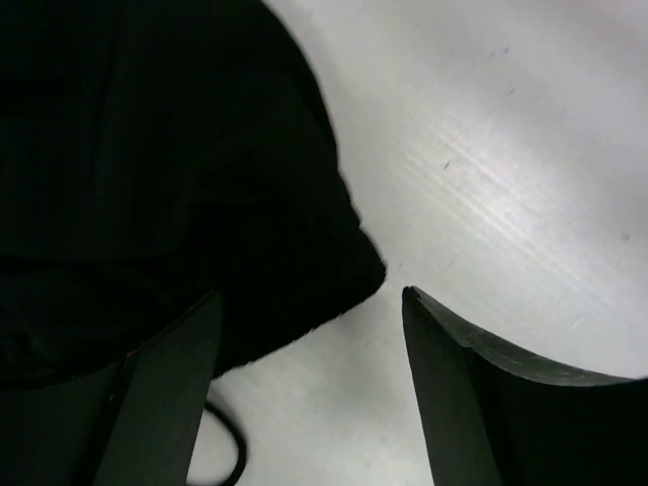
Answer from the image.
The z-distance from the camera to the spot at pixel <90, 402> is three inches.
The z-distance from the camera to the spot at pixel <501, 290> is seven inches.
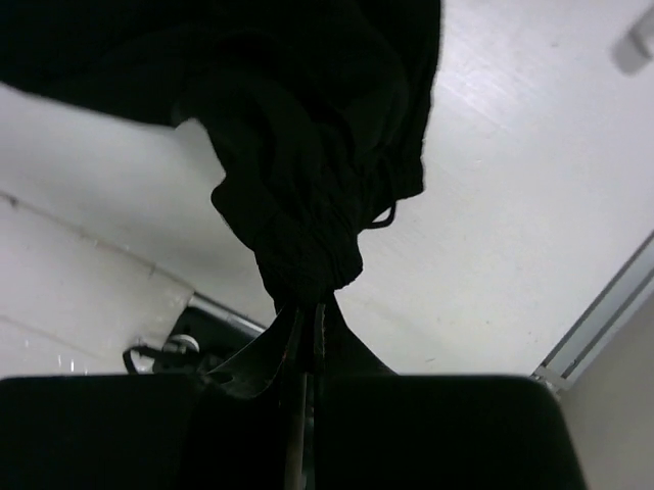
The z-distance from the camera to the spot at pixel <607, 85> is twelve inches.
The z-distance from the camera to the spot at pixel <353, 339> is four inches.
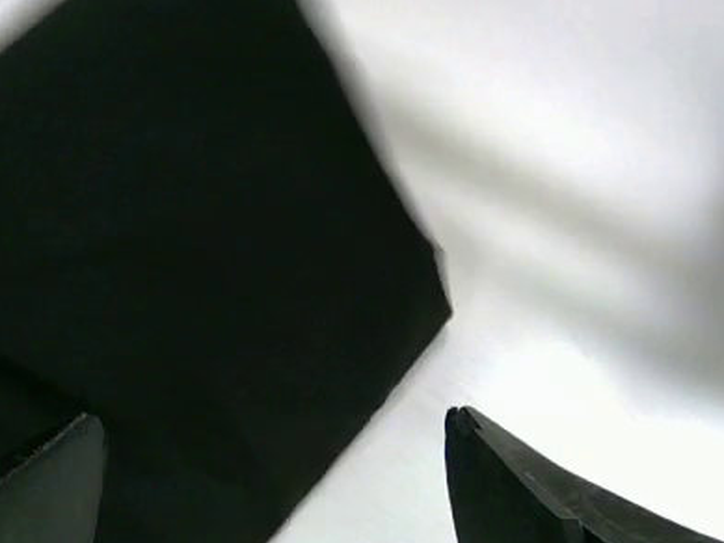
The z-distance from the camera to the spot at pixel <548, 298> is sixteen inches.
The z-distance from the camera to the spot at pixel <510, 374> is fifteen inches.
